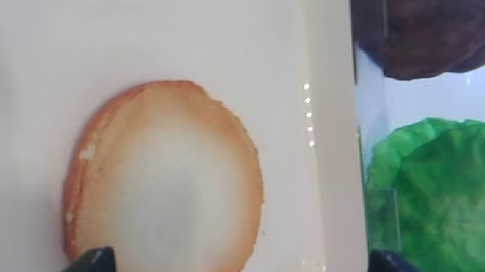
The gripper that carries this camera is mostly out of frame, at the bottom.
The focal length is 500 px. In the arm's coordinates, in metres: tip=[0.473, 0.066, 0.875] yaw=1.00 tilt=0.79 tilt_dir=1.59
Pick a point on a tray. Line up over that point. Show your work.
Tray: at (35, 25)
Going straight down, the gripper lands at: (94, 236)
Offset right in the image ≈ -0.020 m
Offset up in the image ≈ 0.076 m
Image right, in the arm's axes = (cos(yaw), sin(yaw)) = (cos(1.00), sin(1.00)) = (0.540, 0.841)
Image up, in the arm's axes = (-sin(yaw), cos(yaw)) = (-0.841, 0.540)
Move = offset right * image right + offset up * image up = -0.020 * (0.540, 0.841) + 0.076 * (-0.841, 0.540) = (-0.075, 0.024) m
New position = tip + move = (0.473, 0.066) + (-0.075, 0.024) = (0.398, 0.090) m
Distance to move = sqrt((-0.075)^2 + 0.024^2) = 0.079 m
Already lined up (within 0.02 m)? 0.079 >= 0.02, so no
